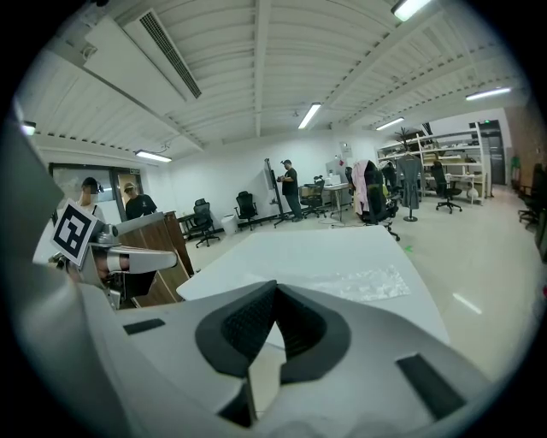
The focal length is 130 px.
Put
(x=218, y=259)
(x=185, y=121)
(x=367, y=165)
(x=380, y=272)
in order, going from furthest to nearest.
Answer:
(x=185, y=121), (x=367, y=165), (x=218, y=259), (x=380, y=272)

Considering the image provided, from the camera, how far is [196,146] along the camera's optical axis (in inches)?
119.05

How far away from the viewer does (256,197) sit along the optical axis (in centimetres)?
394.6

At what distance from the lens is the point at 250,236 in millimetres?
835

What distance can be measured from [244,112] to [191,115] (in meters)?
1.137

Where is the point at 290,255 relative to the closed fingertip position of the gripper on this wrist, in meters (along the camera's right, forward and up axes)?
(0.067, 0.416, -0.109)

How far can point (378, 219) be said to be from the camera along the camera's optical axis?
1.402 m

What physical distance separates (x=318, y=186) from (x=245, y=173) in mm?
2171

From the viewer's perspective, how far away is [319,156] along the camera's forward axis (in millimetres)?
3796

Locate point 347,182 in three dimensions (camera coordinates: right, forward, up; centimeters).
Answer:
(214.5, 349.5, 101.6)

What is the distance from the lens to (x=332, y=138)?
12.109 ft

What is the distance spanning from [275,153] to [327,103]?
2.000 metres

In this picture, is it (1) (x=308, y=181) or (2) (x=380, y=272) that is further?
(1) (x=308, y=181)

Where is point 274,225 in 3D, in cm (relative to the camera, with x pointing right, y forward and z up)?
(-2.5, 326.9, -22.7)

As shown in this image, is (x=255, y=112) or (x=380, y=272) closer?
(x=380, y=272)

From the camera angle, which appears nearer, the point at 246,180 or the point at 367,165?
the point at 367,165

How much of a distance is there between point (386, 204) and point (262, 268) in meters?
1.817

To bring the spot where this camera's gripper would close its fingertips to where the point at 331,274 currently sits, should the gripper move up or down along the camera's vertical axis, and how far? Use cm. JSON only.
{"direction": "down", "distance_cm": 12.6}

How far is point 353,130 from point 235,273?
5356mm

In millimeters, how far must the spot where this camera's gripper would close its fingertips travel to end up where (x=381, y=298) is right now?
321

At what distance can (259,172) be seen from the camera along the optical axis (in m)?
3.800

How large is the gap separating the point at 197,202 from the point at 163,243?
2.645 metres

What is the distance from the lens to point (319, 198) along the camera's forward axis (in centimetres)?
327.1

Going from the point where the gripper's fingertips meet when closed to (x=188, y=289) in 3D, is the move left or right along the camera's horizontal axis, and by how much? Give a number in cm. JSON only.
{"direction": "left", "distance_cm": 33.2}

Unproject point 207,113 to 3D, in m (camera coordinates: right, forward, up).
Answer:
(-1.399, 2.020, 2.109)

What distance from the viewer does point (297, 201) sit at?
329.2 cm

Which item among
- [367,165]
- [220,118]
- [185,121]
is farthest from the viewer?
[220,118]
